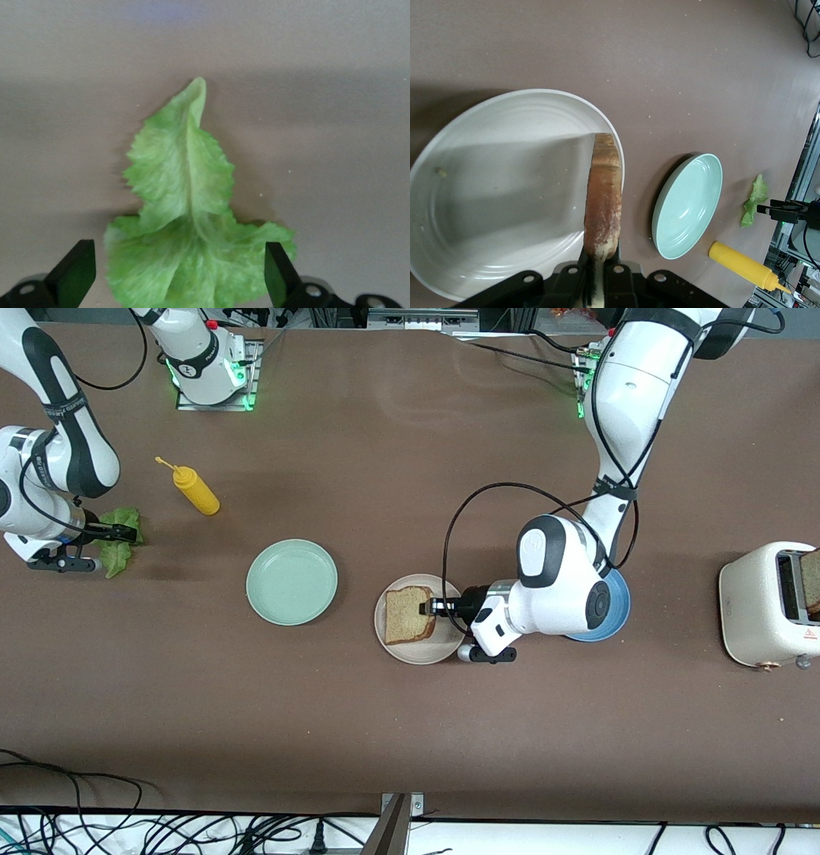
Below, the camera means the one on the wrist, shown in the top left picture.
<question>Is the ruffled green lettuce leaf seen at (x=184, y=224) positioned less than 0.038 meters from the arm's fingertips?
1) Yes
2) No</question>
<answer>1)</answer>
